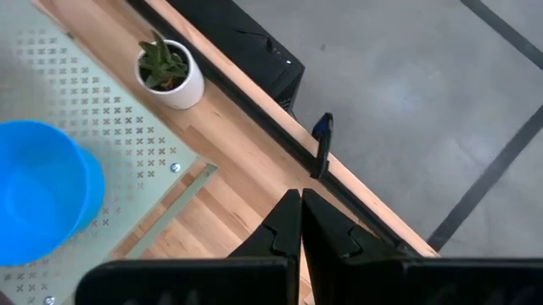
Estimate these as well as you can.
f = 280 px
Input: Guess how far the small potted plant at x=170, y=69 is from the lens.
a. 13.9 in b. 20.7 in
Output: a.
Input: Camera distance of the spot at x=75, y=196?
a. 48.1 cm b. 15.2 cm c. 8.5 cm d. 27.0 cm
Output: d.
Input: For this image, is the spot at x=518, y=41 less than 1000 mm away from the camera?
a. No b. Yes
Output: a.
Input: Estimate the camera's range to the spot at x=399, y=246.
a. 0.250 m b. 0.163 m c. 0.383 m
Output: c.
